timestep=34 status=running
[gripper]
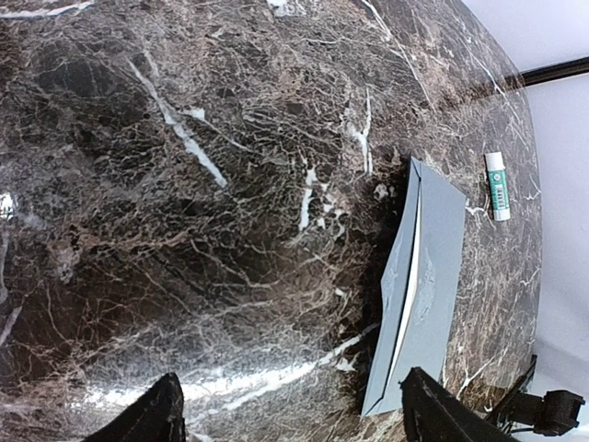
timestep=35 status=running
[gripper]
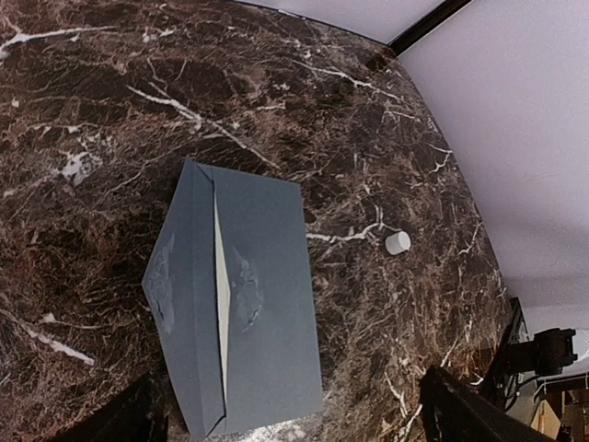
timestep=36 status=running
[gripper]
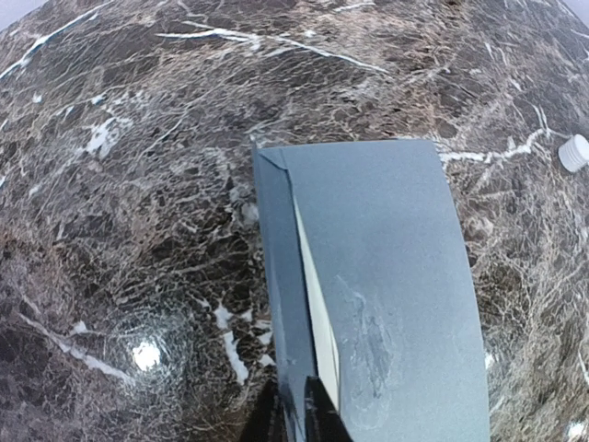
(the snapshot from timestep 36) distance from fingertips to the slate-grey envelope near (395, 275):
84 mm
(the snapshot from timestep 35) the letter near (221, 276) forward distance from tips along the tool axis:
141 mm
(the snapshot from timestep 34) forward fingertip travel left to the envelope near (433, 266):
160 mm
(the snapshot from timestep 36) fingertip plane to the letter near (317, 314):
51 mm
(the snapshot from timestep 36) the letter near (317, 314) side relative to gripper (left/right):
right
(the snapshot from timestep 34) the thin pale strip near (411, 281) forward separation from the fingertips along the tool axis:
140 mm
